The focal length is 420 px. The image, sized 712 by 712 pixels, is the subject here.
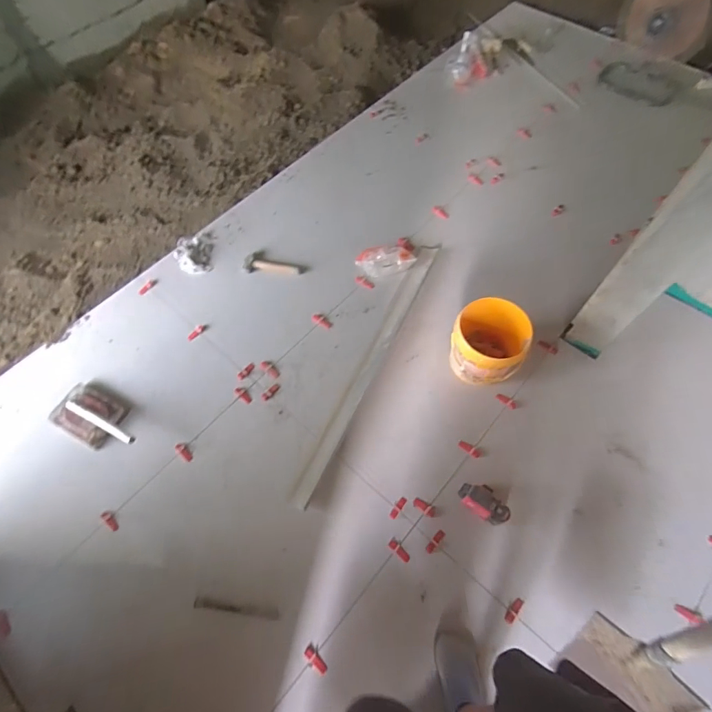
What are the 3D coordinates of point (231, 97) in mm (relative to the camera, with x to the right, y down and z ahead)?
(-676, -1398, 2282)

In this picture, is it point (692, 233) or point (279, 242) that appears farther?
point (279, 242)

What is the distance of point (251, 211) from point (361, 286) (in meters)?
0.661

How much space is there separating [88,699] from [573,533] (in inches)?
56.65

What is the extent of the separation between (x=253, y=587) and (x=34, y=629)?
61.2cm

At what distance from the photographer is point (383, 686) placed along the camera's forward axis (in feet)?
3.733

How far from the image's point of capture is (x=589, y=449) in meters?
1.405

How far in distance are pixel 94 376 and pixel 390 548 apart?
1217 mm

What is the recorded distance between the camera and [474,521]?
1.285m

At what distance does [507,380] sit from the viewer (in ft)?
4.946

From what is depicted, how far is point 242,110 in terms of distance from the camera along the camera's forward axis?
2.251 metres

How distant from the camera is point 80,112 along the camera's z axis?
2.209 m

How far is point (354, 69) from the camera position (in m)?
2.382

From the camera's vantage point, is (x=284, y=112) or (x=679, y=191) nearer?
(x=679, y=191)

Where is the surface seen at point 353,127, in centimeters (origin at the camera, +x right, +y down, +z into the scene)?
(-1.2, -117.4, 217.2)

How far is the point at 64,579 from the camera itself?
126.3 centimetres

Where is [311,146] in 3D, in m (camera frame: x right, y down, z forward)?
(-0.224, -1.060, 2.134)

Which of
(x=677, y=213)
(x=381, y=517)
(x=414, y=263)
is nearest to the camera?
(x=677, y=213)

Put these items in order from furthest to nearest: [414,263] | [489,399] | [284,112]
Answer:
[284,112]
[414,263]
[489,399]

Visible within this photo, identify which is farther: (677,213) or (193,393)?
(193,393)

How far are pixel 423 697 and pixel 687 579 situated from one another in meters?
0.855

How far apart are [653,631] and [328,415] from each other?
3.764 ft

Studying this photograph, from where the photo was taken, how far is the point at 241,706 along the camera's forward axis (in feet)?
3.704
